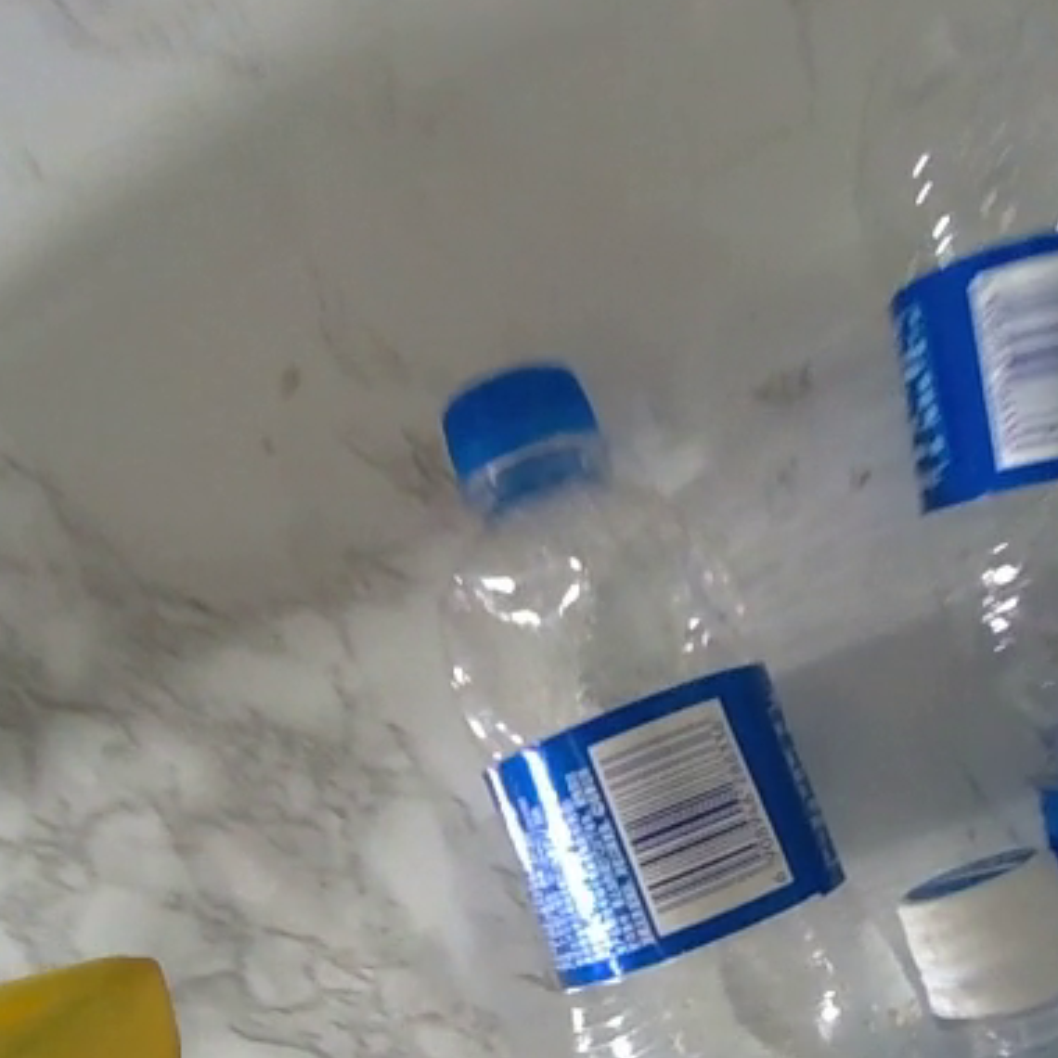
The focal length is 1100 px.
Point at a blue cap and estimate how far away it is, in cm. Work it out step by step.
Location: (519, 407)
Edge pixels: (446, 441), (581, 389)
Apparent size = √((581 − 446)² + (441 − 389)²) = 145 px
Actual size ≈ 2.9 cm
Depth = focal length × actual size ÷ apparent size = 1100 × 2.9 ÷ 145 = 22.0 cm
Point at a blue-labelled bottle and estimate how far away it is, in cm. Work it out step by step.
Location: (747, 1014)
Edge pixels: (511, 836), (792, 748)
Apparent size = √((792 − 511)² + (836 − 748)²) = 294 px
Actual size ≈ 5.2 cm
Depth = focal length × actual size ÷ apparent size = 1100 × 5.2 ÷ 294 = 19.5 cm
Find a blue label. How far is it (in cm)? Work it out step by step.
Location: (666, 825)
Edge pixels: (528, 876), (804, 773)
Apparent size = √((804 − 528)² + (876 − 773)²) = 295 px
Actual size ≈ 5.2 cm
Depth = focal length × actual size ÷ apparent size = 1100 × 5.2 ÷ 295 = 19.4 cm
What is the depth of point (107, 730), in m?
0.26
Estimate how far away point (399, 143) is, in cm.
26.2
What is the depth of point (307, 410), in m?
0.26
